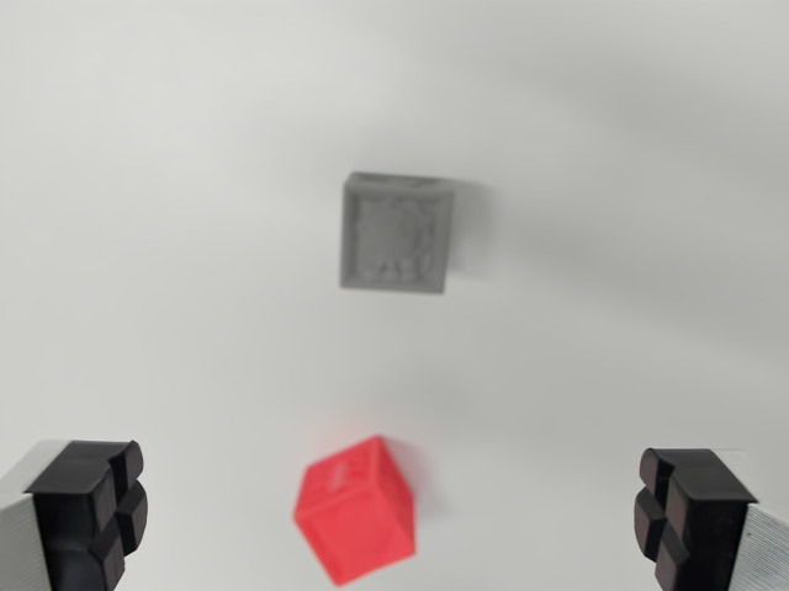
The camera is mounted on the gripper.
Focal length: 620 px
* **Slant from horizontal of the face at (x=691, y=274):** 0°
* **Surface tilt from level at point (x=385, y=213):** 5°
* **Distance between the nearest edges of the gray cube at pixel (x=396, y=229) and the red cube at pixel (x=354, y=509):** 0.112 m
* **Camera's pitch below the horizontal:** 74°
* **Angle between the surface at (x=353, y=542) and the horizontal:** 1°
